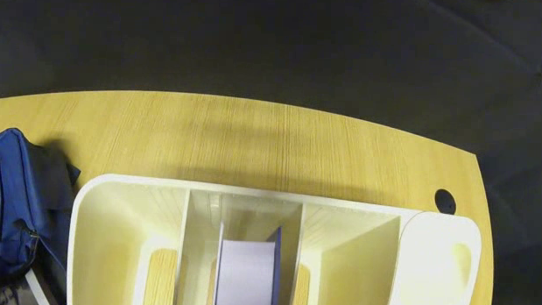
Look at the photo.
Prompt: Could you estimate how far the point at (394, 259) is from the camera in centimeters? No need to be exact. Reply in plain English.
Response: The distance between the lens and the point at (394, 259) is 19 cm.

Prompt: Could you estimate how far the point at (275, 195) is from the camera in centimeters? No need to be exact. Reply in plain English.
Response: The distance between the lens and the point at (275, 195) is 19 cm.

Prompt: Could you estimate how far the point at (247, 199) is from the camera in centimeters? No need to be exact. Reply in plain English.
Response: The distance between the lens and the point at (247, 199) is 19 cm.

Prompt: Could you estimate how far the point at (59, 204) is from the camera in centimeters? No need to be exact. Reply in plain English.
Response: The distance between the lens and the point at (59, 204) is 27 cm.

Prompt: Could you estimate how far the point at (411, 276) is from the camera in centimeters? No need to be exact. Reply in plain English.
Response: The distance between the lens and the point at (411, 276) is 19 cm.

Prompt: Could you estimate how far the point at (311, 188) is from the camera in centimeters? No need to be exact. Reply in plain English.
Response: The distance between the lens and the point at (311, 188) is 40 cm.

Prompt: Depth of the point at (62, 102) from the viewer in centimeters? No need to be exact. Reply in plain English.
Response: Along the camera's viewing axis, the point at (62, 102) is 42 cm out.

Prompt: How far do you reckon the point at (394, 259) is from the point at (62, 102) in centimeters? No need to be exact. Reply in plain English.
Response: The point at (394, 259) and the point at (62, 102) are 57 cm apart.

